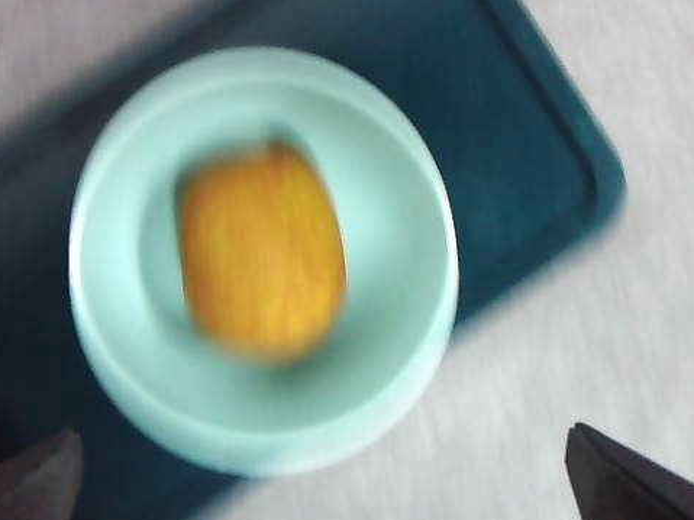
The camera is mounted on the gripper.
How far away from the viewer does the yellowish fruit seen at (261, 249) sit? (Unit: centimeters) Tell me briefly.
22.3 cm, roughly.
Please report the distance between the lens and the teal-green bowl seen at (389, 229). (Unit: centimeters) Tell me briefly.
Approximately 25.0 cm.
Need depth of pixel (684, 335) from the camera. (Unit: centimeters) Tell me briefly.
It's 28.4 cm away.
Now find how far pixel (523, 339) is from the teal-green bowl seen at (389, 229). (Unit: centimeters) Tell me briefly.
I get 7.9 cm.
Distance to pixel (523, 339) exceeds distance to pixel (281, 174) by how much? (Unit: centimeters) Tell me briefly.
Close to 4.7 cm.
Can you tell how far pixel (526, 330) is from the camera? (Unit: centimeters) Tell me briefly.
It's roughly 27.8 cm from the lens.
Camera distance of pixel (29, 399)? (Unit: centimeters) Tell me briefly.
It's about 25.0 cm away.
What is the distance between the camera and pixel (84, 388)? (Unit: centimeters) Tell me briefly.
25.4 cm.
